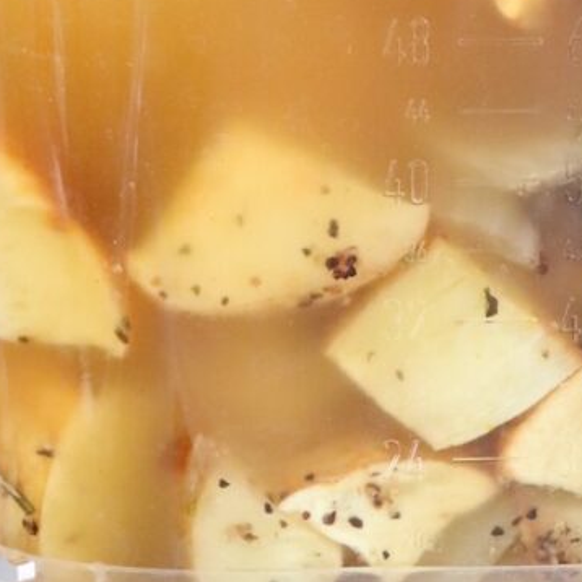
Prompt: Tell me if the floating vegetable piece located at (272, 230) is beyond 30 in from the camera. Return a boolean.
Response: false

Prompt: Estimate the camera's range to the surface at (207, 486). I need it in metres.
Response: About 0.409 m.

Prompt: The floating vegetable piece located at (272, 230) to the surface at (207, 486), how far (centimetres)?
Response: Approximately 3.6 cm.

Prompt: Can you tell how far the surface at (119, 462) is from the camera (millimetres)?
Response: About 410 mm.

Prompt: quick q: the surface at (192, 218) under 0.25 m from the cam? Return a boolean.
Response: false

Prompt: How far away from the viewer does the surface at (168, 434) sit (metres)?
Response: Around 0.408 m.

